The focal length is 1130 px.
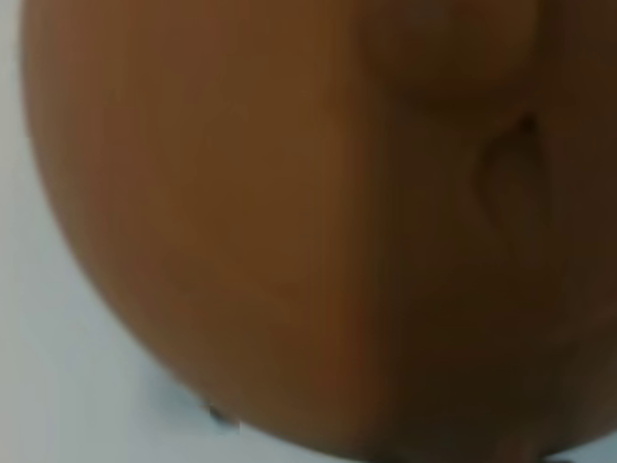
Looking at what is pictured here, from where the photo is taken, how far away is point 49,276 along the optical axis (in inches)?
10.17

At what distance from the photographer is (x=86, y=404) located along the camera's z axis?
25.9 centimetres

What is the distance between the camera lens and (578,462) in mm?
286

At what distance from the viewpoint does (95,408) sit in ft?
0.85

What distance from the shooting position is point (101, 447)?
0.853 feet

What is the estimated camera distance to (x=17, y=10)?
10.12 inches
